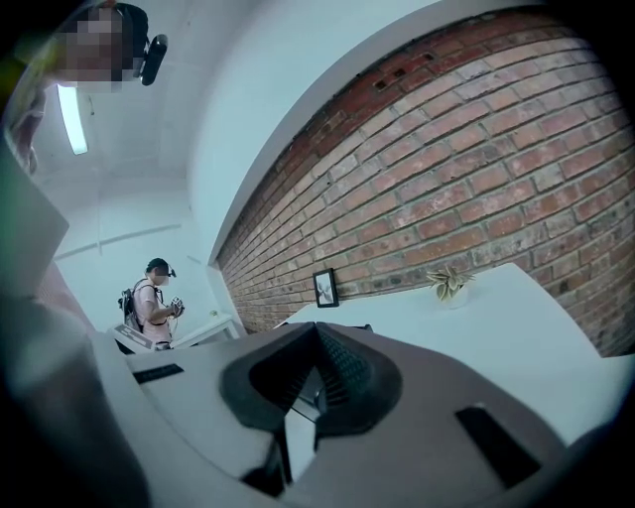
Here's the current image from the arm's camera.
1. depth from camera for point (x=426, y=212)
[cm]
34.6 centimetres from the camera.
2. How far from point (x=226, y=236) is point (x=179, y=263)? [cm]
~115.9 centimetres
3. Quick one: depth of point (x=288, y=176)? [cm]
Maybe 63.5 centimetres.
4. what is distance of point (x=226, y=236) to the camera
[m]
Its depth is about 1.219 metres.
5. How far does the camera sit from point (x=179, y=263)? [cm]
Approximately 159.0 centimetres.
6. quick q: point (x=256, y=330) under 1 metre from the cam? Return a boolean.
False
